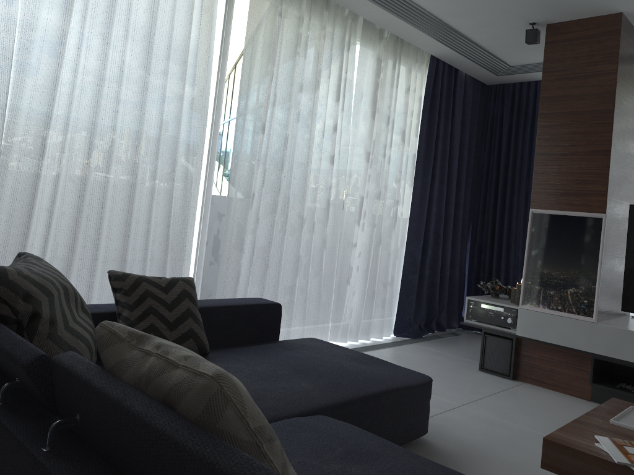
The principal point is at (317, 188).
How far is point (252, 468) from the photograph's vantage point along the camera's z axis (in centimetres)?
82

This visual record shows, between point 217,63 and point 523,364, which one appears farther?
point 523,364

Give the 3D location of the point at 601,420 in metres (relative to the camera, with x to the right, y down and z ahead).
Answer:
(1.07, 0.87, 2.06)

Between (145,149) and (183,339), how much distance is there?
4.08 ft

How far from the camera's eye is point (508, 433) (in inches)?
109

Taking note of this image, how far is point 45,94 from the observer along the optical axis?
8.67 feet

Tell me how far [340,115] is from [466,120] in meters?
1.90

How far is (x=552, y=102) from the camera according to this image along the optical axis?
3.87 m

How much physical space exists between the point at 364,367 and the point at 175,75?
6.34ft

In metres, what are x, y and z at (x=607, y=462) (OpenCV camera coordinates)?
(0.89, 0.84, 1.68)

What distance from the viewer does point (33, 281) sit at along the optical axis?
5.52 feet

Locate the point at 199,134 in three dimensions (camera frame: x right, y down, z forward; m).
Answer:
(-0.71, -0.33, 3.32)

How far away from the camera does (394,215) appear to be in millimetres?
4682

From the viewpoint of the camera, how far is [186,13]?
126 inches

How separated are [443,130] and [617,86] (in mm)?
1791

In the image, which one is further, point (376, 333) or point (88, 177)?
point (376, 333)

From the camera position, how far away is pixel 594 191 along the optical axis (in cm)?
362

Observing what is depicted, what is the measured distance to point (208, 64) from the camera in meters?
3.33

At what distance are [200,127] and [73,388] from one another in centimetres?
229

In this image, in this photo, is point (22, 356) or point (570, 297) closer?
point (22, 356)

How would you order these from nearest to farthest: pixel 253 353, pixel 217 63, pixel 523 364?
pixel 253 353
pixel 217 63
pixel 523 364

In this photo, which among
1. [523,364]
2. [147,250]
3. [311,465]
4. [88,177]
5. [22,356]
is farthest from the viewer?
[523,364]

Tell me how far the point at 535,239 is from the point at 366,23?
2084 millimetres
